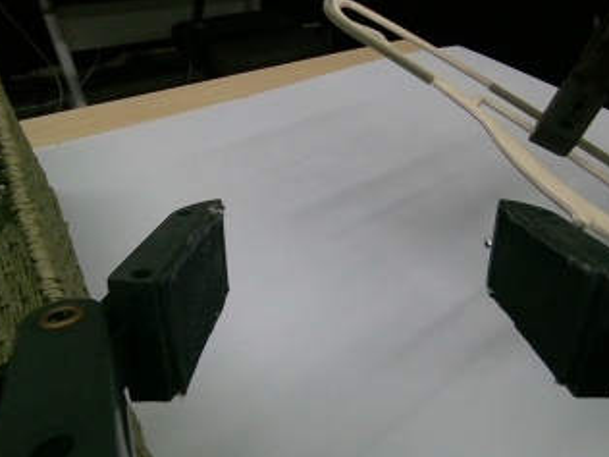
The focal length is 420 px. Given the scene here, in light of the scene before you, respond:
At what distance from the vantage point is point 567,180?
404mm

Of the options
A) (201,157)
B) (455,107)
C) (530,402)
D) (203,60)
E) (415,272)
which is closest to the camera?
(530,402)

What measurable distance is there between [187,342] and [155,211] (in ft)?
0.933

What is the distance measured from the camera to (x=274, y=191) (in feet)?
1.216

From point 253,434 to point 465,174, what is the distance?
1.006 feet

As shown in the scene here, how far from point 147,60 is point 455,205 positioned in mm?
2053

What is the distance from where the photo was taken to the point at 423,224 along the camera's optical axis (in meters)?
0.348

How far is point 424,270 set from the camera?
31.1 cm

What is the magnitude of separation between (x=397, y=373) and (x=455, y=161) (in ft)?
0.827

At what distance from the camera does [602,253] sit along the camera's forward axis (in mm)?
75

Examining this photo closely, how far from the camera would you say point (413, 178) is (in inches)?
15.59

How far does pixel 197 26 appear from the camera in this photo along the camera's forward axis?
3.429 feet

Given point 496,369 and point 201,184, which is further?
point 201,184

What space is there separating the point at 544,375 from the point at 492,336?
3.7cm

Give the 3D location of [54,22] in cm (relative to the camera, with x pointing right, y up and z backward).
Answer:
(-79.1, 65.7, -138.3)

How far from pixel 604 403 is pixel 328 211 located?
0.232m

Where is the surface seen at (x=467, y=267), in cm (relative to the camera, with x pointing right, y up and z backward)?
(12.6, -3.0, -31.4)

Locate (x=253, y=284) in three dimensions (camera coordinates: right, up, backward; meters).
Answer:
(-0.035, -0.039, -0.295)

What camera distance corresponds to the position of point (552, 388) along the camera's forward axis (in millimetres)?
244

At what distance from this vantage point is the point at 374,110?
49.2 centimetres

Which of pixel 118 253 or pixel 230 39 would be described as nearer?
pixel 118 253

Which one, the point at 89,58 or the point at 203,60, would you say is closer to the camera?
the point at 203,60

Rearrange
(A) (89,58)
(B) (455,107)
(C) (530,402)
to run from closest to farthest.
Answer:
(C) (530,402) < (B) (455,107) < (A) (89,58)
